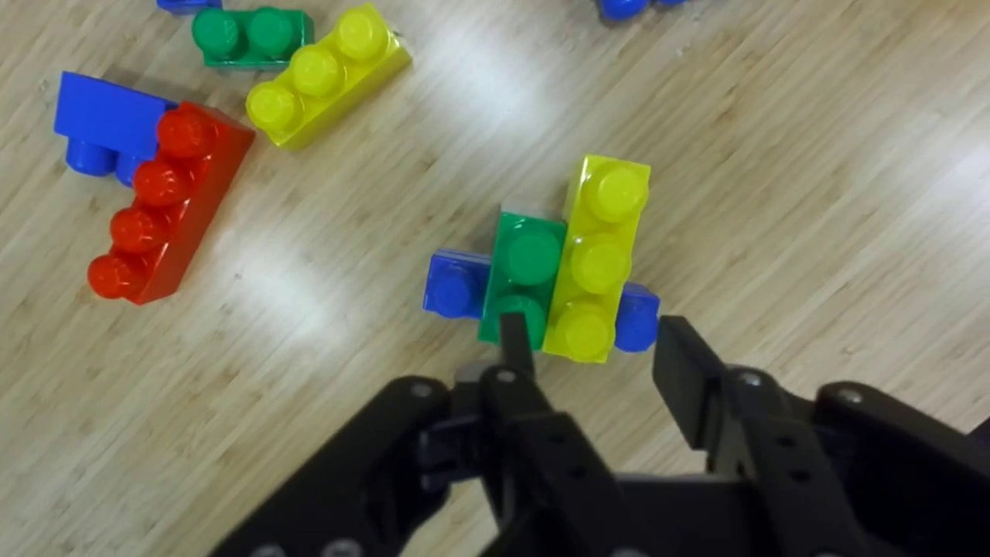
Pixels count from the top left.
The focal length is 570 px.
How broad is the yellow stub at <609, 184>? approximately 3.0 cm
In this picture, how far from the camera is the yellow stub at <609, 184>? approximately 23.9 cm
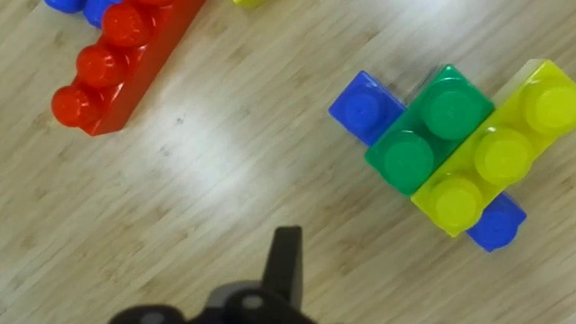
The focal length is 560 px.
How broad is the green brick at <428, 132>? approximately 3.0 cm
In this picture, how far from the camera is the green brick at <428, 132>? approximately 27.1 cm
